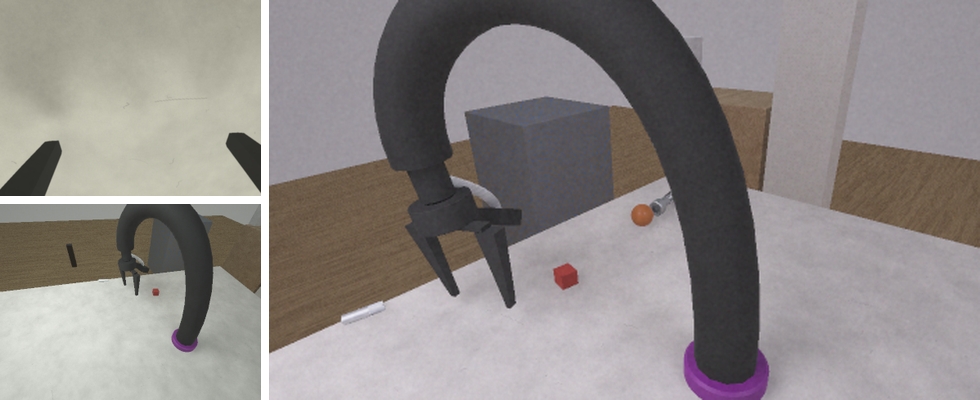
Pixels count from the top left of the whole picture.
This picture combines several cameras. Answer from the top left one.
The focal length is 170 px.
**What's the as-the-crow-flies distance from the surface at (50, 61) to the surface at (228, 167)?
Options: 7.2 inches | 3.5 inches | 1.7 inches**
7.2 inches

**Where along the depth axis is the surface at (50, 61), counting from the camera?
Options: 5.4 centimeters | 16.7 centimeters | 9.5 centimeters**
9.5 centimeters

